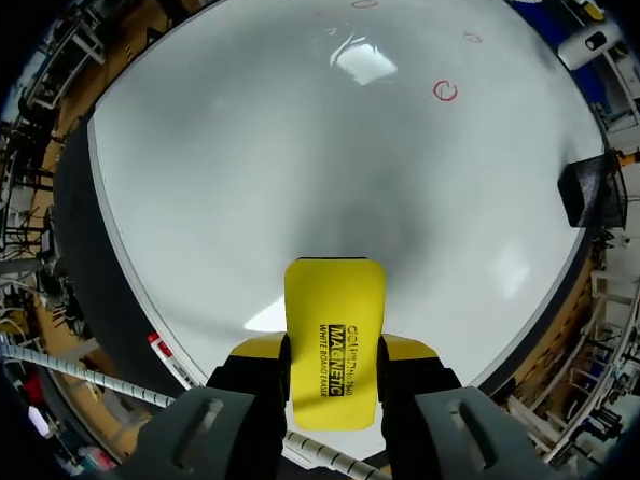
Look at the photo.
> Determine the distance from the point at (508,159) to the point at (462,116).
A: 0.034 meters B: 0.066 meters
B
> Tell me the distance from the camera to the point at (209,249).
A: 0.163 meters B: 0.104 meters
A
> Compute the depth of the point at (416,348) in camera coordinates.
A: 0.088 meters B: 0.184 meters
A
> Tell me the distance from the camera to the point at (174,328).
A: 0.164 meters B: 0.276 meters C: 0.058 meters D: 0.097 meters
A
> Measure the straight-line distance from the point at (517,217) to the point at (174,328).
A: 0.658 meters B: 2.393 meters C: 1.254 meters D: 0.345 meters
D
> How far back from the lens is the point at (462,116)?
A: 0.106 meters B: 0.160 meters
B
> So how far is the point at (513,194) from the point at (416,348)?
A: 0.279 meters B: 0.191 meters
B
